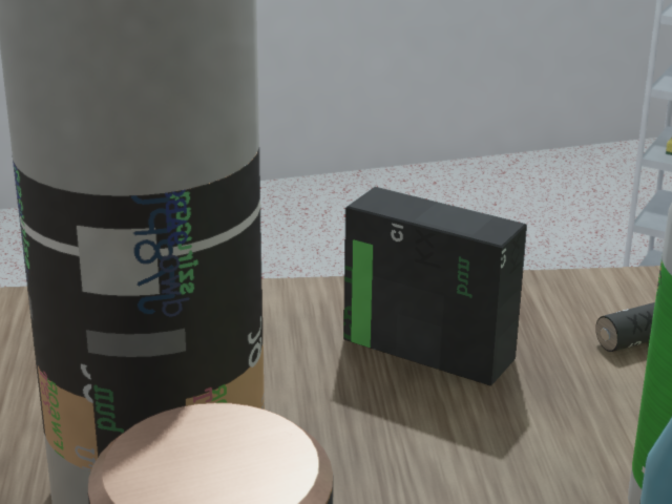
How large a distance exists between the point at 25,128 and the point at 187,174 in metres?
0.056

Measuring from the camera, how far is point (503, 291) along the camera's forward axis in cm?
58.0

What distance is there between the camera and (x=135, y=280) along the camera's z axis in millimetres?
429

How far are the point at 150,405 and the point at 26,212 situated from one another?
0.267 feet

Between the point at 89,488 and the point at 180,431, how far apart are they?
0.102 feet

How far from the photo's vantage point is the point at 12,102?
42.2 centimetres

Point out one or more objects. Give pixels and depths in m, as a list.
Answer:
- box [433,282]: 0.592 m

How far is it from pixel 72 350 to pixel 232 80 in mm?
113

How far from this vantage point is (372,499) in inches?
20.55

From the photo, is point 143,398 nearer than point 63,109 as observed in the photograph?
No

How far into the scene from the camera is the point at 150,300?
0.434 metres

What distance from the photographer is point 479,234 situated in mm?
575

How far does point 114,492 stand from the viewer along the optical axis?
328 millimetres

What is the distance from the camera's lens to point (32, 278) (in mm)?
452

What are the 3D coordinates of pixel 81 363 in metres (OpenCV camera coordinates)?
(-0.091, 0.040, 0.449)

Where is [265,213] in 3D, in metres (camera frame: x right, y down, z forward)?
(-0.166, -0.090, 2.969)
